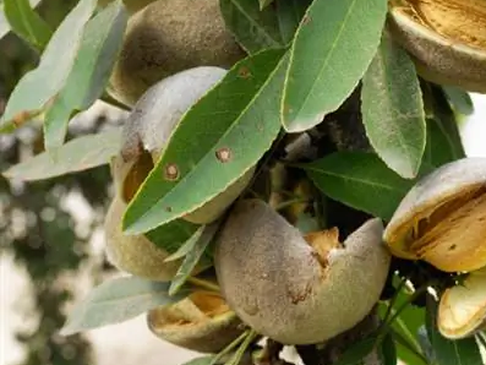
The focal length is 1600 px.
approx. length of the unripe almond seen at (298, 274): 3.8 cm.
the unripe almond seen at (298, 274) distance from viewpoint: 36.1 cm.
